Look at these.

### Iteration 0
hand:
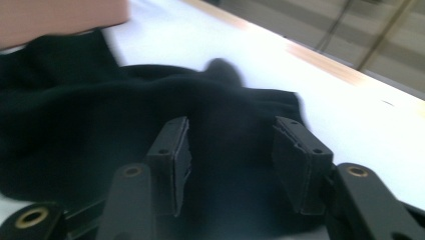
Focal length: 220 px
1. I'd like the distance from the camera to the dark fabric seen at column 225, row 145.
Its depth is about 150mm.
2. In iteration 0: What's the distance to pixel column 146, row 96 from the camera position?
I'd say 148mm.
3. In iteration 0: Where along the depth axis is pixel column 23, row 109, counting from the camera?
It's roughly 136mm from the lens.

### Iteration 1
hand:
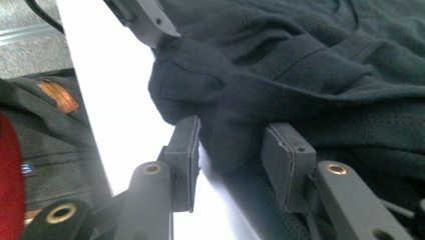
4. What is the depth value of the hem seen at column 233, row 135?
About 98mm.

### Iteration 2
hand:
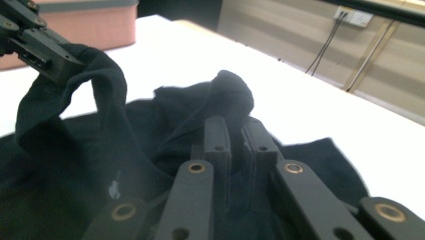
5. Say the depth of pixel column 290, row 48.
Maybe 1438mm.
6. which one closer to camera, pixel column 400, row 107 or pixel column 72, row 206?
Looks like pixel column 72, row 206.
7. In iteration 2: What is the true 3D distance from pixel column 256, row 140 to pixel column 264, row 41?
Estimated: 1589mm.
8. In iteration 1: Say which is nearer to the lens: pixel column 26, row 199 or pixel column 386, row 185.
Looks like pixel column 386, row 185.
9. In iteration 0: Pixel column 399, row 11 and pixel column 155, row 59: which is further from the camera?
Pixel column 399, row 11 is further away.
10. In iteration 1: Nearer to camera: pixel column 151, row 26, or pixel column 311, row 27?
Pixel column 151, row 26 is closer.
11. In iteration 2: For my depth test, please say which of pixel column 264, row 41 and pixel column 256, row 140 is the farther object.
Pixel column 264, row 41 is farther.
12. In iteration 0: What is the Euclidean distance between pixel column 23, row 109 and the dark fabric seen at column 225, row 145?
Somewhere around 131mm.
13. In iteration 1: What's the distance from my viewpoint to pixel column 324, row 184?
I'd estimate 63mm.
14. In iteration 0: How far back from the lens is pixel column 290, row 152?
Around 85mm.
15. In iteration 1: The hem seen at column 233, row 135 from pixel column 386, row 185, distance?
About 72mm.
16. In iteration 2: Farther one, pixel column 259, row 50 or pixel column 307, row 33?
Pixel column 259, row 50, I'd say.
